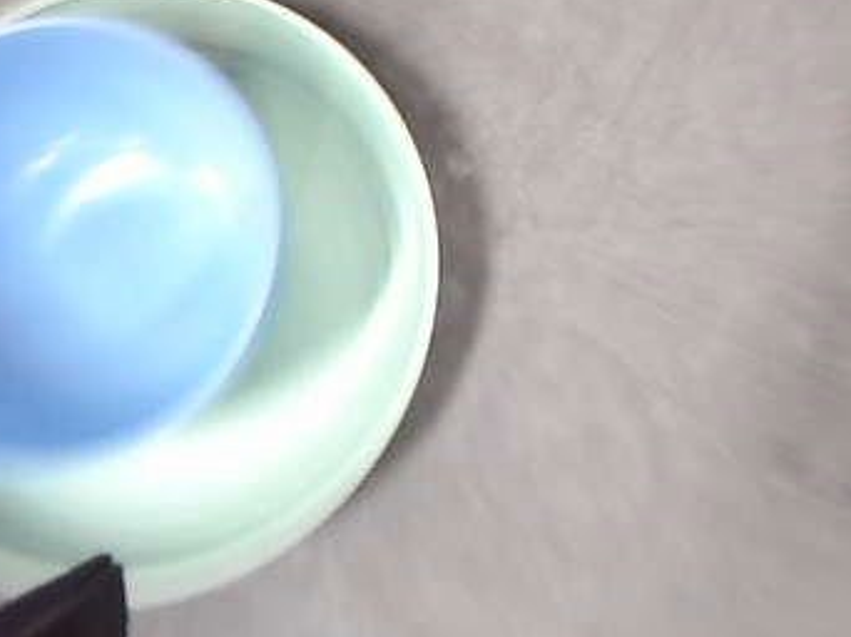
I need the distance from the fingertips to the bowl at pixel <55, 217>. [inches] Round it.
The gap is 12 inches.

